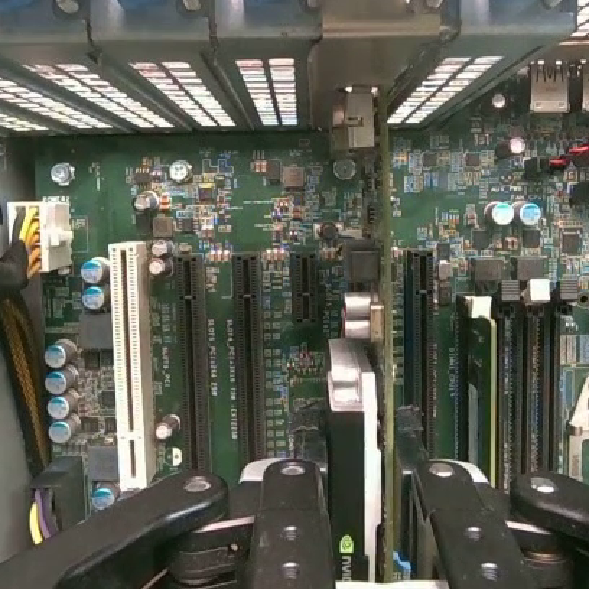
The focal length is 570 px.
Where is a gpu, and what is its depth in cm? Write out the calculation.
Position in the image: (352, 438)
Endpoints: (328, 459), (379, 458)
Span in pixels = √((379 - 328)² + (459 - 458)²) = 51 px
True span ≈ 1.2 cm
Distance = focal length × true span / span in pixels = 570 × 1.2 / 51 = 13.4 cm
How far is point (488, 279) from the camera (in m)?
0.20
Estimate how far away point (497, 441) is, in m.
0.21
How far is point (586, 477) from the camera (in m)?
0.21
